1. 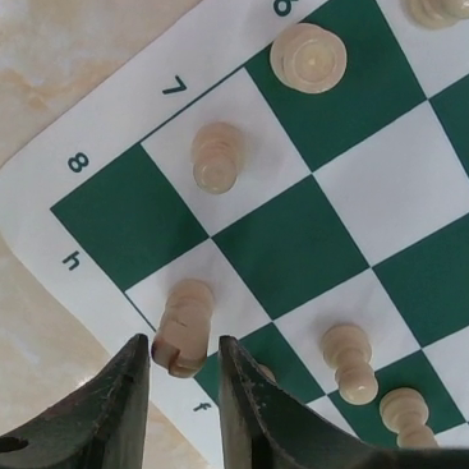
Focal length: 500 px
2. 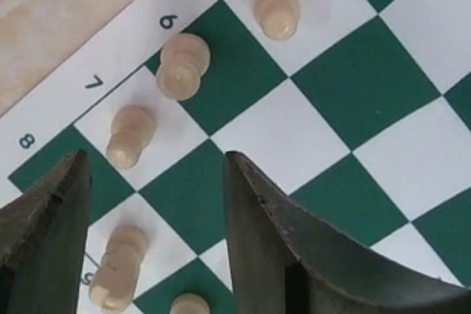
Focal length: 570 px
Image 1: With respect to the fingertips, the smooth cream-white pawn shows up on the right side of the frame.
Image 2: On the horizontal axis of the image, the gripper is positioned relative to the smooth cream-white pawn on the right.
